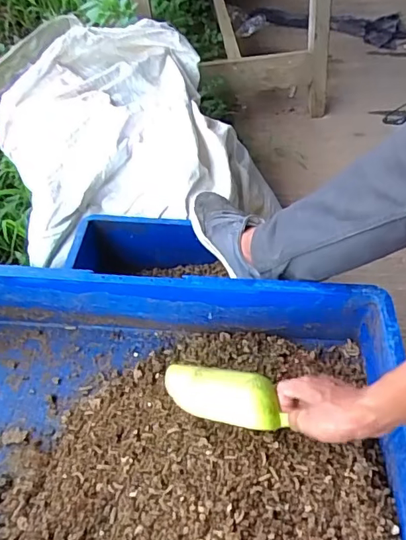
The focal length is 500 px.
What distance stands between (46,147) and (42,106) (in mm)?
92

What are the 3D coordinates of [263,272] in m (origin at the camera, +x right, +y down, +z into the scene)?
(0.090, 0.004, 0.741)

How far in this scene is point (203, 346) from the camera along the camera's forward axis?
73.1 cm

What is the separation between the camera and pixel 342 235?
1.950 ft

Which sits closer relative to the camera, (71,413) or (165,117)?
(71,413)

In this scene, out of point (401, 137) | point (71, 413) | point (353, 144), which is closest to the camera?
point (401, 137)

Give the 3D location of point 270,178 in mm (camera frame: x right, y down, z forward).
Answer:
(177, -240, 1297)

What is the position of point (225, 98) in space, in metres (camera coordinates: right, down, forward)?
(0.065, -0.497, 1.423)

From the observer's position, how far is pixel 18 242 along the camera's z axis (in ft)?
3.714

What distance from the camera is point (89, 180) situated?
0.963 metres

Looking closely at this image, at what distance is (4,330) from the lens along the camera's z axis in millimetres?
778

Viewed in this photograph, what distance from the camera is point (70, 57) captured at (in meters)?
1.017

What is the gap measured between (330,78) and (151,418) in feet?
4.668

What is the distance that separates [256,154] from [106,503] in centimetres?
99.6

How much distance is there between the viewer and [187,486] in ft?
1.871

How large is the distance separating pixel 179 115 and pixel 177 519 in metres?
0.742

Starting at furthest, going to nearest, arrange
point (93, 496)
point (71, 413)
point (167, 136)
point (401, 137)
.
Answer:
point (167, 136), point (71, 413), point (93, 496), point (401, 137)

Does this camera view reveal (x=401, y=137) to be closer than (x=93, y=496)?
Yes

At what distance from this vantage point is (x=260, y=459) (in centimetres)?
58.9

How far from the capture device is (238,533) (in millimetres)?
518

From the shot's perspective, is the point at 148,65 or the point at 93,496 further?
the point at 148,65

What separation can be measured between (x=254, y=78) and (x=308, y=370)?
96.8 cm

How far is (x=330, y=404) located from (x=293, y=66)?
1.138 metres
